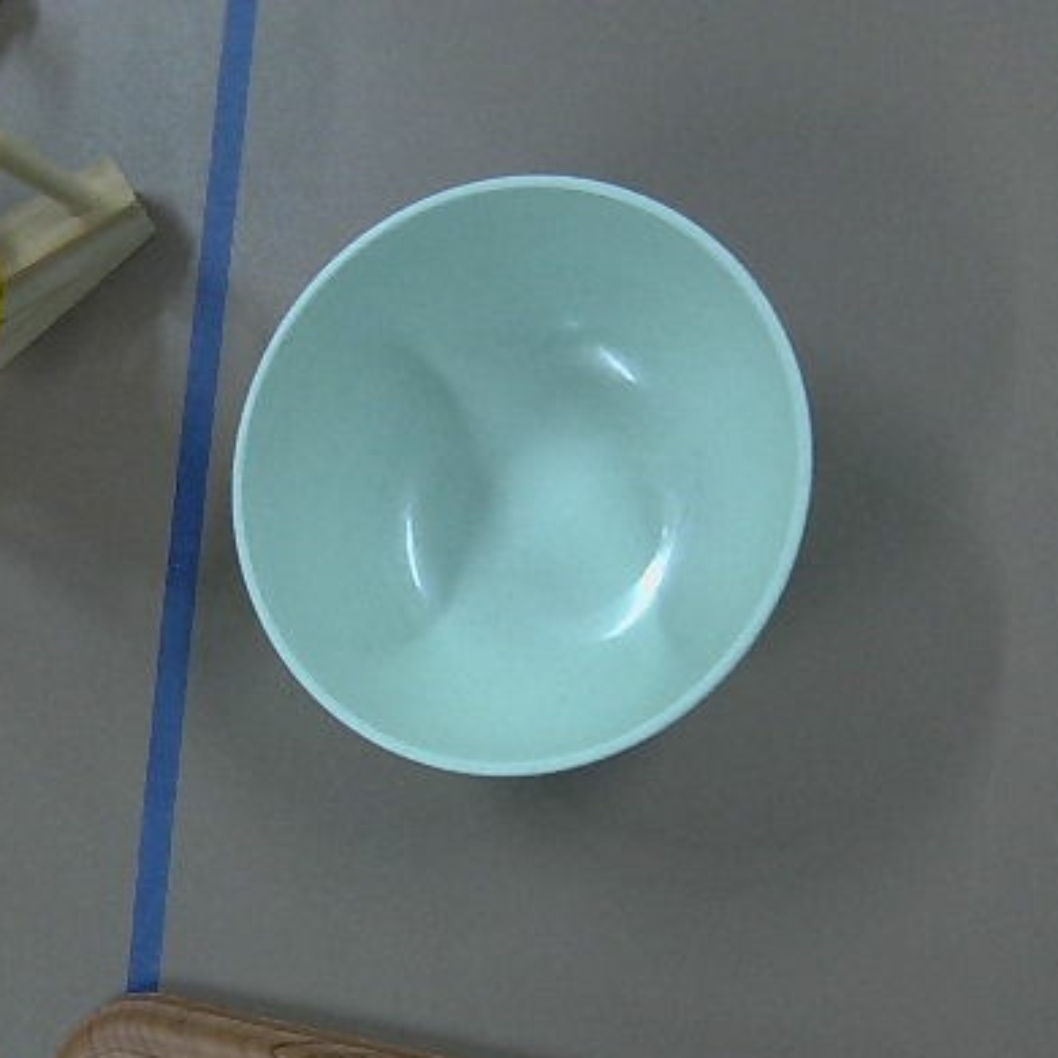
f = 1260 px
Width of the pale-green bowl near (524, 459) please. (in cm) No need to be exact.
13 cm.
